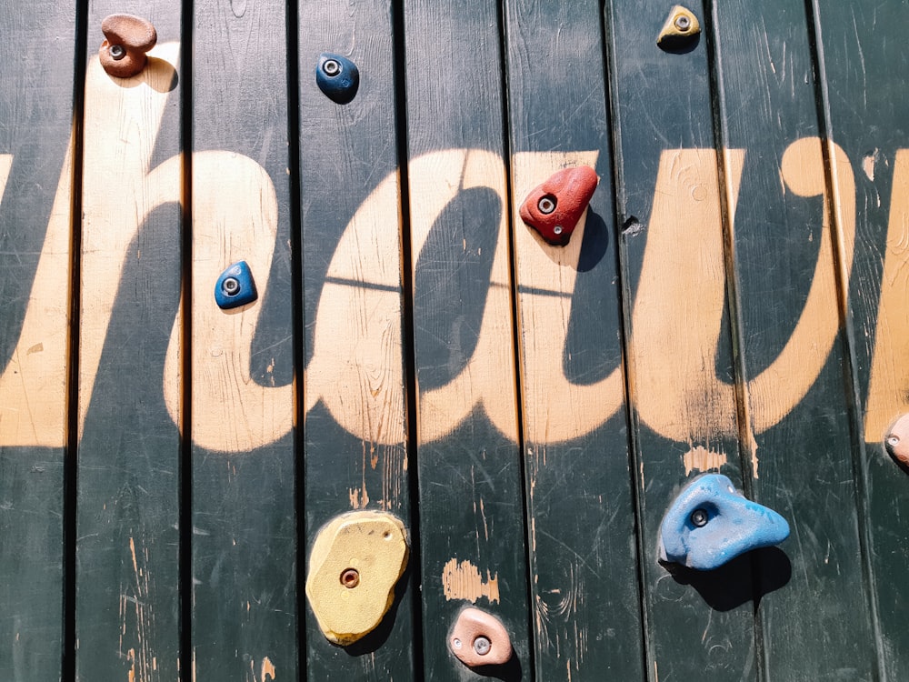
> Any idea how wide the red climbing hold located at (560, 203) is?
Approximately 5.7 cm.
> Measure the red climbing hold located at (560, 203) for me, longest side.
9.0 cm or so.
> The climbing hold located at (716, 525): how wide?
I'd put it at 13.1 cm.
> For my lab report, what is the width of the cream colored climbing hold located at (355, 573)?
About 9.4 cm.
